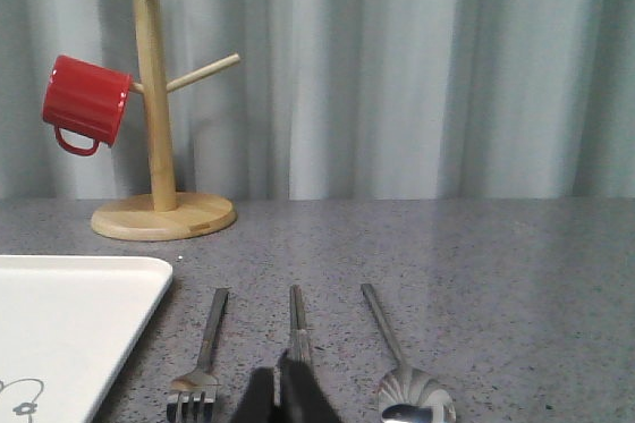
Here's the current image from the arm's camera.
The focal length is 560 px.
### Suppose a half-photo thumbnail must include the fork at (192, 396). Which half, right or left, should it show?
left

### Reading the photo right to left like a line of Arabic text, do you come to the fork at (192, 396) after or before the photo's centre?
after

### Setting something down next to the slim utensil handle at (222, 294) but not between the silver spoon at (416, 408) and the slim utensil handle at (222, 294), which side of the slim utensil handle at (222, 294) should it go, left or right?
left

### In a pixel editor, which arrow, left or right, would you hold to drag a marker placed on the silver spoon at (416, 408) over to the slim utensil handle at (222, 294)?
left

### Compared with the fork at (192, 396), does the slim utensil handle at (222, 294) need the focus ring turned more toward minimum focus?
no

